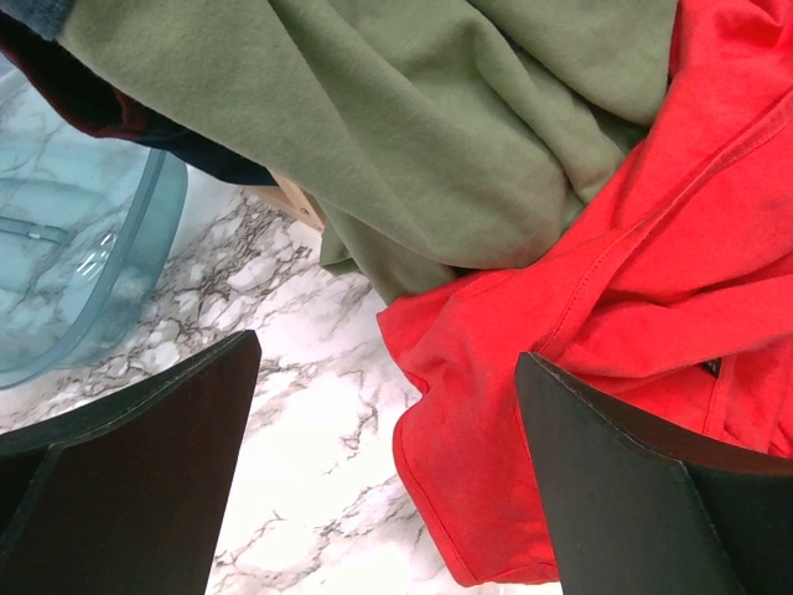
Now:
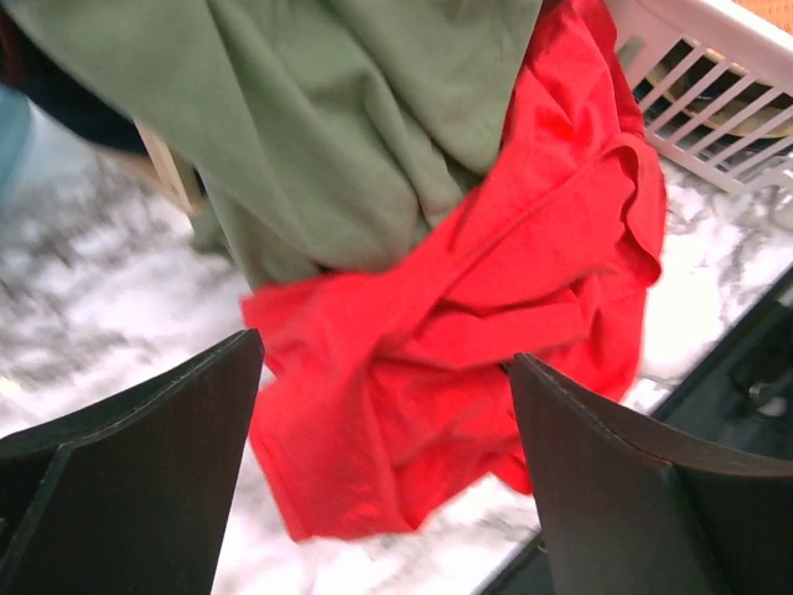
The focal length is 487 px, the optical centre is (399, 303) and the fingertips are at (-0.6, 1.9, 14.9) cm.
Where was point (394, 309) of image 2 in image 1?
[547, 308]
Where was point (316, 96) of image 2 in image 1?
[412, 67]
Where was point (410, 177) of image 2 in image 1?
[549, 144]
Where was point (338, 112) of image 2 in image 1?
[445, 82]
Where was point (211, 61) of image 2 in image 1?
[274, 51]
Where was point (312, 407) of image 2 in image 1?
[459, 432]
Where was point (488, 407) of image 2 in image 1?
[693, 422]
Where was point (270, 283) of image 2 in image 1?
[405, 295]
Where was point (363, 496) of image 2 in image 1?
[534, 535]
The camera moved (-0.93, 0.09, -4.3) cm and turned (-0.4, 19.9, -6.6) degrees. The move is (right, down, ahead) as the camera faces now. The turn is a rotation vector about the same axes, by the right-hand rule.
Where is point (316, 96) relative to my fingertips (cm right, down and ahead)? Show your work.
In image 1: (412, 67)
Lens distortion: small
With the camera's turn undone = (412, 67) rotated by (0.4, -19.9, 6.6) degrees = (267, 46)
Parallax in y = 46 - 96 = -50 px
Pixels from centre = 46 - 303 = -257 px
Depth = (focal length · move down - pixels from centre · move ahead) / parallax = (487 · 0.09 - (-257) · (-4.3)) / (-50) = (43.83 - 1105.1) / (-50) = -1061.27 / (-50) = 21.2 cm
Right of the camera = (x - centre x) · depth / focal length = (316 - 399) · 21.2 / 487 = -3.6 cm
Down from the camera = (y - centre y) · depth / focal length = (96 - 303) · 21.2 / 487 = -9.0 cm
Offset = (right, down, depth) - fingertips = (-3.6, -9.0, 21.2) - (-0.6, 1.9, 14.9) = (-3.0, -10.9, 6.3) cm
If I closed now, would that point be between the fingertips? no
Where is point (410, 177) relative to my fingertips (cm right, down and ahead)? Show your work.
In image 1: (549, 144)
Lens distortion: small
With the camera's turn undone = (549, 144) rotated by (0.4, -19.9, 6.6) degrees = (392, 156)
Parallax in y = 156 - 177 = -21 px
Pixels from centre = 156 - 303 = -147 px
Depth = (focal length · move down - pixels from centre · move ahead) / parallax = (487 · 0.09 - (-147) · (-4.3)) / (-21) = (43.83 - 632.1) / (-21) = -588.27 / (-21) = 28.0 cm
Right of the camera = (x - centre x) · depth / focal length = (410 - 399) · 28.0 / 487 = 0.6 cm
Down from the camera = (y - centre y) · depth / focal length = (177 - 303) · 28.0 / 487 = -7.2 cm
Offset = (right, down, depth) - fingertips = (0.6, -7.2, 28.0) - (-0.6, 1.9, 14.9) = (1.2, -9.1, 13.1) cm
If I closed now, would that point be between the fingertips? no
